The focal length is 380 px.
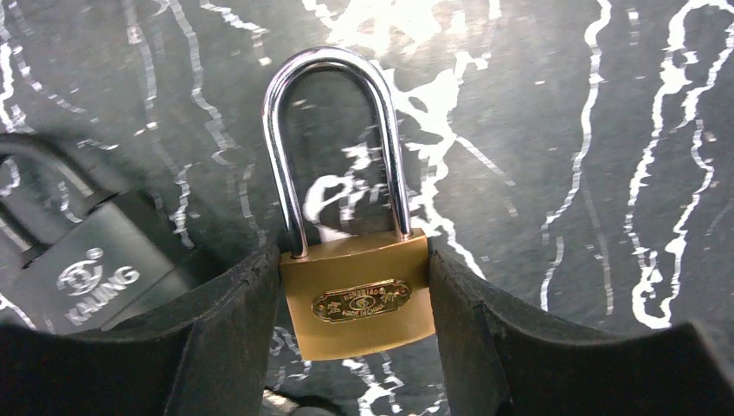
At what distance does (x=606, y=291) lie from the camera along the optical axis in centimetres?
16.3

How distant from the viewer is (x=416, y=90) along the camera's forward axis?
0.134 meters

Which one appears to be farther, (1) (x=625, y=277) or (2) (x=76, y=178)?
(1) (x=625, y=277)

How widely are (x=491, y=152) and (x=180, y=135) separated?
11.6 cm

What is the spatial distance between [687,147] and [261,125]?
16.3cm

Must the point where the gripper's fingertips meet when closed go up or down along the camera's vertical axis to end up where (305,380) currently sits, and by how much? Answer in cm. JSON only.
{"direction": "down", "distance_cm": 6.1}

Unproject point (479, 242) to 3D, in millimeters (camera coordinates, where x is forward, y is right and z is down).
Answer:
(154, 49, 13)

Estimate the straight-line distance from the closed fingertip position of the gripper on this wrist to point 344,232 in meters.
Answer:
0.010

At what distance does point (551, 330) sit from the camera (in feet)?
0.228

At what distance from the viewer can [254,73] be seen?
0.131 metres

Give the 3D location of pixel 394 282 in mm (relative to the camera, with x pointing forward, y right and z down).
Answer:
(140, 13, 27)

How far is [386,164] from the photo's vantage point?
0.140 m

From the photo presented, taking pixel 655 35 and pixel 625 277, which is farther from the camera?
pixel 625 277

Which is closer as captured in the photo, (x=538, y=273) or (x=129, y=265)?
(x=129, y=265)

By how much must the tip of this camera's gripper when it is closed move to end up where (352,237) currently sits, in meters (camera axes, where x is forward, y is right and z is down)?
(0.001, -0.001, -0.007)

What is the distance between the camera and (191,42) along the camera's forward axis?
12.7cm

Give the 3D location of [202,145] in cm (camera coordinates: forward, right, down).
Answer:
(13.8, -5.8, -2.4)

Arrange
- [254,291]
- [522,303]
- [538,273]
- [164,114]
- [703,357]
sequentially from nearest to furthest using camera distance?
1. [703,357]
2. [522,303]
3. [254,291]
4. [164,114]
5. [538,273]

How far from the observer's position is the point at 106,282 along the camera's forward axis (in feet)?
0.412

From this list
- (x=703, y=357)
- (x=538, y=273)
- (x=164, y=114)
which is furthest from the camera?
(x=538, y=273)

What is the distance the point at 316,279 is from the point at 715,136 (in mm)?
162

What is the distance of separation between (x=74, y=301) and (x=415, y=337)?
0.123 metres

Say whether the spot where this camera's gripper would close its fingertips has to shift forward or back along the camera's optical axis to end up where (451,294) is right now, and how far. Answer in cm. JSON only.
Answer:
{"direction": "back", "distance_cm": 3.7}

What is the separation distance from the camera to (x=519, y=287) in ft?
0.529

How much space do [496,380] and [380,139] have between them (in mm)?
90

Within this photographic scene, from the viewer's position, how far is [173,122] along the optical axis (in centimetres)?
13.5

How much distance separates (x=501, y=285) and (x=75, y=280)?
16.1cm
